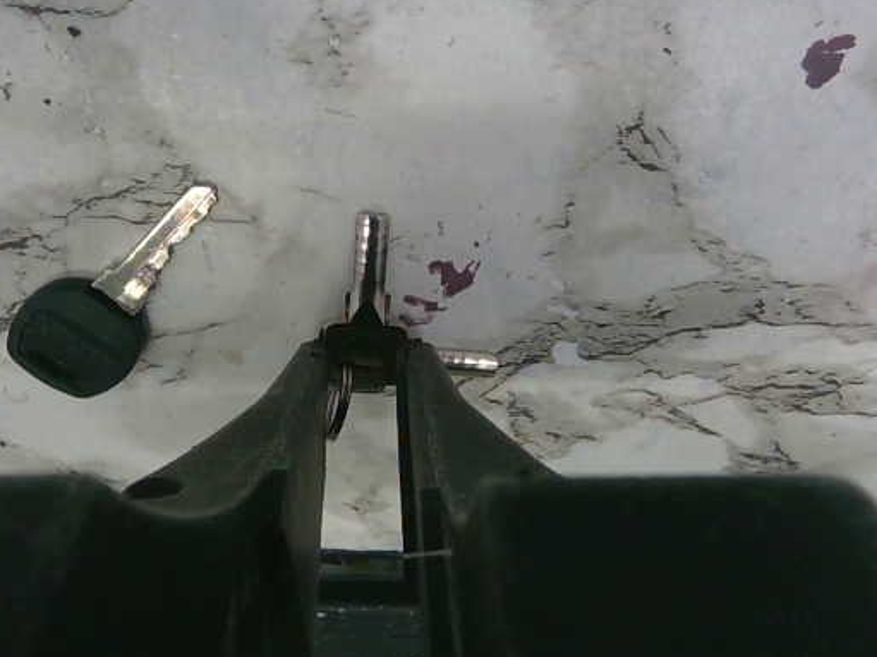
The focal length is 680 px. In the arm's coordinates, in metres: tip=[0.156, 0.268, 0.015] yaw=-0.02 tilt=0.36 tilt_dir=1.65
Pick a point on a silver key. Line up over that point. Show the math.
Silver key: pixel (127, 283)
Where the gripper would land: (375, 360)
Gap right in the image ≈ -0.052 m
Gap up in the image ≈ 0.019 m
Image right, in the arm's axes = (cos(yaw), sin(yaw)) = (cos(-0.02), sin(-0.02)) = (1.000, -0.020)
Image up, in the arm's axes = (-sin(yaw), cos(yaw)) = (0.020, 1.000)
Move = gap right × image right + gap up × image up = -0.052 × (1.000, -0.020) + 0.019 × (0.020, 1.000) = (-0.052, 0.020) m
New position = tip + move = (0.156, 0.268) + (-0.052, 0.020) = (0.104, 0.288) m
Distance to move = √((-0.052)² + 0.020²) = 0.056 m
Lined up already (within 0.02 m)? 0.056 ≥ 0.02, so no
